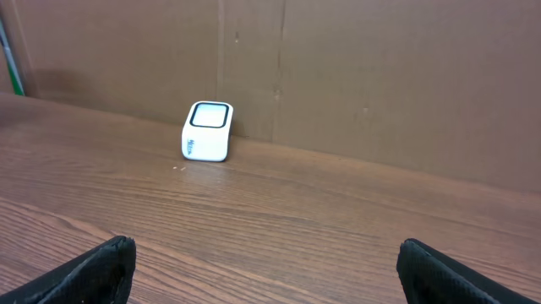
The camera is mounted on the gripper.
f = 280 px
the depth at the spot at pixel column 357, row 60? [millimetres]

approx. 530 mm

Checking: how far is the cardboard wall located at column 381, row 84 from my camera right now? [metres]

approx. 0.534 m

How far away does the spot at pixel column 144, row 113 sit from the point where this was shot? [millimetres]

approx. 740 mm

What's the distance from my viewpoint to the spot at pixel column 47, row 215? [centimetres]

approx. 36.8 cm

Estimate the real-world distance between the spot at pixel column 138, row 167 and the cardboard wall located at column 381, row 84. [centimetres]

approx. 48.8 cm

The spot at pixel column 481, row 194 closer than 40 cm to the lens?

no

